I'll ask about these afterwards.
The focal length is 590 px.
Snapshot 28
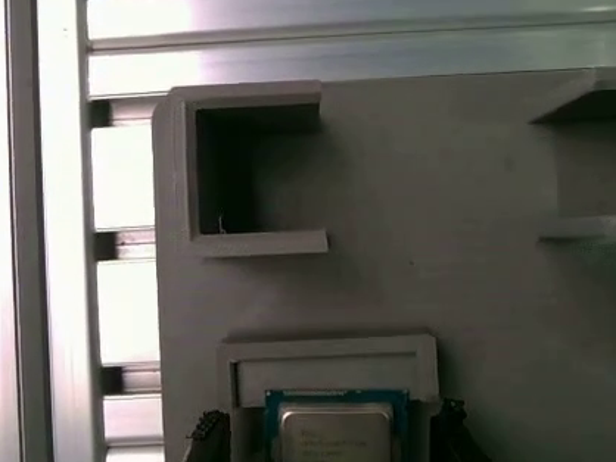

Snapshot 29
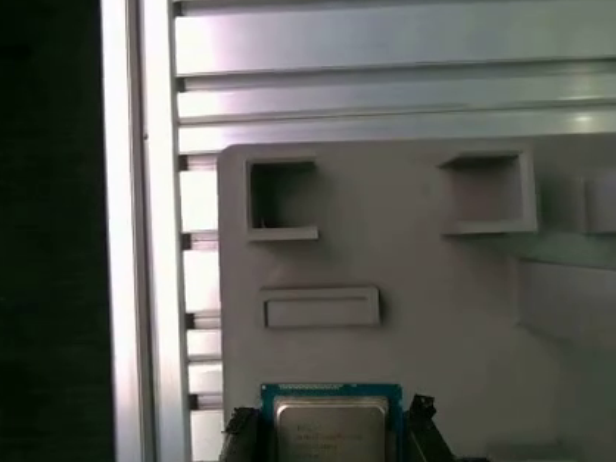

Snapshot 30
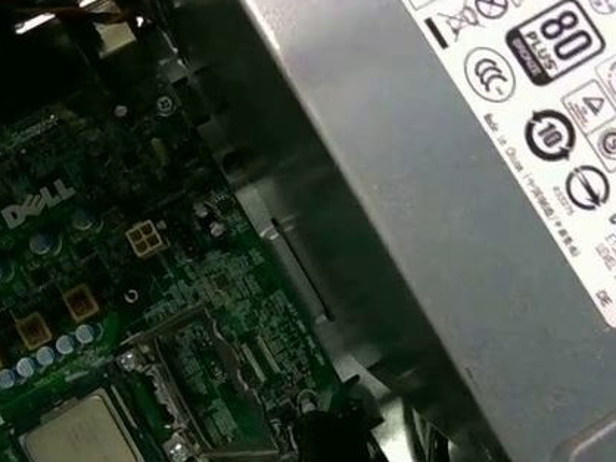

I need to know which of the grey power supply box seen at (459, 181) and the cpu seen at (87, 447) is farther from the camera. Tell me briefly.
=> The cpu is the more distant one.
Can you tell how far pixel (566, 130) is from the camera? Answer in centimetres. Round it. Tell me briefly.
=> Roughly 8 cm from the viewpoint.
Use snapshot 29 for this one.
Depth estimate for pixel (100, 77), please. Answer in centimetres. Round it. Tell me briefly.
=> Around 115 cm.
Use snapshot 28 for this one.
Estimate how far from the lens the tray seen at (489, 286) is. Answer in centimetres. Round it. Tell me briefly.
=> It's 17 cm away.
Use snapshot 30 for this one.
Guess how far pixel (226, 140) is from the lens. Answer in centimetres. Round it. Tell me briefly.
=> 22 cm from the camera.
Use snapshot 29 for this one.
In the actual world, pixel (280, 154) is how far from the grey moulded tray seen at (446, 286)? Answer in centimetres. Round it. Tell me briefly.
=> I get 11 cm.
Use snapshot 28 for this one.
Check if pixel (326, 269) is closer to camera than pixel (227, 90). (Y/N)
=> N.
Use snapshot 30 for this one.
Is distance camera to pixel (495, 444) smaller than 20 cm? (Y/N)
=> Y.
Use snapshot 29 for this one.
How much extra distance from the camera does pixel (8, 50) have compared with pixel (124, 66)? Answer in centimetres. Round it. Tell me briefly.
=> 85 cm, approximately.
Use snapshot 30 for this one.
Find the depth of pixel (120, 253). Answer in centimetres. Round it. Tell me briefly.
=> Roughly 21 cm from the viewpoint.
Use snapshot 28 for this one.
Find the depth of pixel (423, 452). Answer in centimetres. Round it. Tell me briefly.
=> It's about 16 cm away.
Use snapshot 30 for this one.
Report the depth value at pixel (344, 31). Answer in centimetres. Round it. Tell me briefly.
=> Roughly 8 cm from the viewpoint.
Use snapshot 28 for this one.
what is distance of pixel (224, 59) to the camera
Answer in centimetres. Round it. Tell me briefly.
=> That's 17 cm.
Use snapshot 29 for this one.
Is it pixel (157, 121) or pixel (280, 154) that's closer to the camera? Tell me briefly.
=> Pixel (280, 154) is closest.
